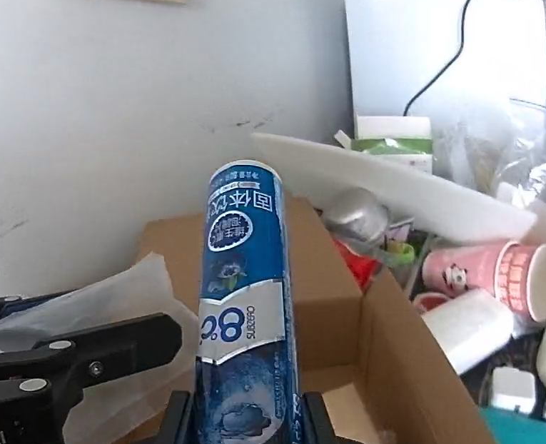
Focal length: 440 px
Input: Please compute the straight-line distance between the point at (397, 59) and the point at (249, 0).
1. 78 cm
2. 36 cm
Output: 2. 36 cm
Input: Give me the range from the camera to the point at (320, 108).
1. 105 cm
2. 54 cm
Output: 1. 105 cm
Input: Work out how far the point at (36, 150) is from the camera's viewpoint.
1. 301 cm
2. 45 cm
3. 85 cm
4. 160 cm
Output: 2. 45 cm
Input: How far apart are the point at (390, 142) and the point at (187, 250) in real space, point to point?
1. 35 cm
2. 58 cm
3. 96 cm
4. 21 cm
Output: 1. 35 cm
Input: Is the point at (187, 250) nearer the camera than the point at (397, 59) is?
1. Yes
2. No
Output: 1. Yes
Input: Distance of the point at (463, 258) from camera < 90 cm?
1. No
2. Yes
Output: 2. Yes
